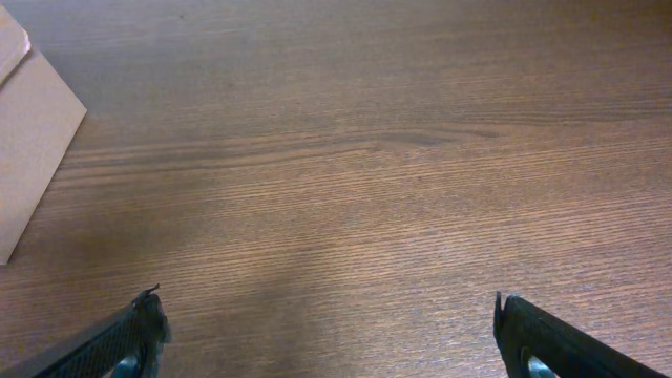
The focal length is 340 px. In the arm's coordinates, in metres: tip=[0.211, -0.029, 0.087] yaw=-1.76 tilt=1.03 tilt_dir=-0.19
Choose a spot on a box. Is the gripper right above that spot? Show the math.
Box: pixel (43, 111)
Spot straight below the gripper: (331, 363)
Gap right in the picture ≈ -0.202 m
Gap up in the picture ≈ 0.150 m
Picture right, in the arm's axes = (cos(yaw), sin(yaw)) = (cos(-1.76), sin(-1.76)) = (-0.188, -0.982)
Picture up, in the arm's axes = (-sin(yaw), cos(yaw)) = (0.982, -0.188)
Move = gap right × picture right + gap up × picture up = -0.202 × (-0.188, -0.982) + 0.150 × (0.982, -0.188) = (0.185, 0.170) m
Goal = tip + move = (0.211, -0.029) + (0.185, 0.170) = (0.396, 0.141) m
Length of the move = √(0.185² + 0.170²) = 0.251 m
Lined up (within 0.02 m)? 0.251 ≥ 0.02, so no
